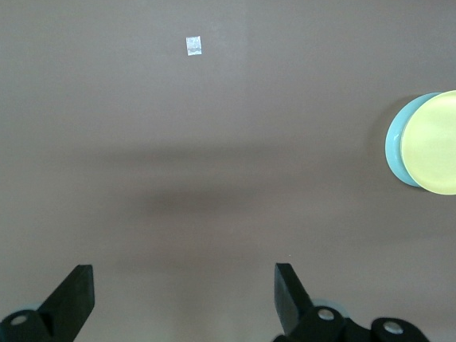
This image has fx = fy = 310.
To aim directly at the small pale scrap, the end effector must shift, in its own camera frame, up.
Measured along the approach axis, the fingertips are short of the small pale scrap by 378 mm.
